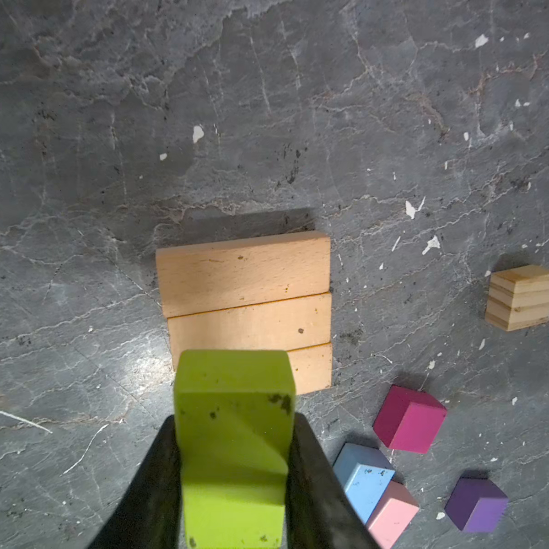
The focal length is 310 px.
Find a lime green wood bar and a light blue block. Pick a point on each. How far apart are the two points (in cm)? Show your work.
Lime green wood bar: pixel (234, 387), depth: about 7.5 cm
Light blue block: pixel (363, 467), depth: about 17.5 cm
Gap across the image: about 11.0 cm
Depth gap = 17.5 - 7.5 = 10.0 cm
Total distance = sqrt(gap across the image^2 + depth gap^2) = sqrt(11.0^2 + 10.0^2) = 14.9 cm
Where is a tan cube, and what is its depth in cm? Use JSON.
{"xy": [524, 287], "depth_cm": 16.9}
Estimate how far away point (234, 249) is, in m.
0.127
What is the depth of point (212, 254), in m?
0.125
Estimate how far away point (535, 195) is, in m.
0.172
